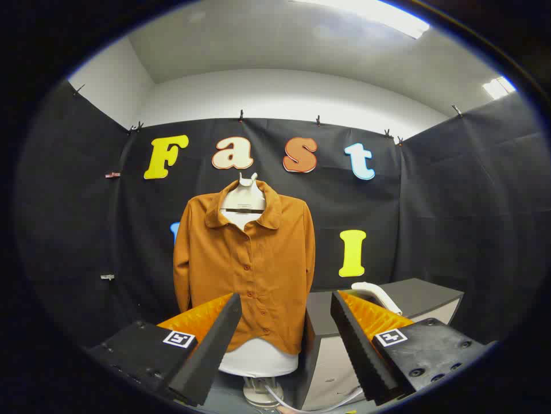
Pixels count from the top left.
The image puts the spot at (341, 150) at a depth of 109.4 cm.
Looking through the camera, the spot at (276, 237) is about 53.9 cm away.
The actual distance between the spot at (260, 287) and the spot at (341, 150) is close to 101.6 cm.
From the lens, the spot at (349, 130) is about 115.0 cm away.
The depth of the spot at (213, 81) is 115.9 cm.
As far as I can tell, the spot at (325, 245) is 99.3 cm from the camera.
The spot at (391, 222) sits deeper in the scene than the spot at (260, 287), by 56.3 cm.
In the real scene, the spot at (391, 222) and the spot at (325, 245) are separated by 50.7 cm, point to point.
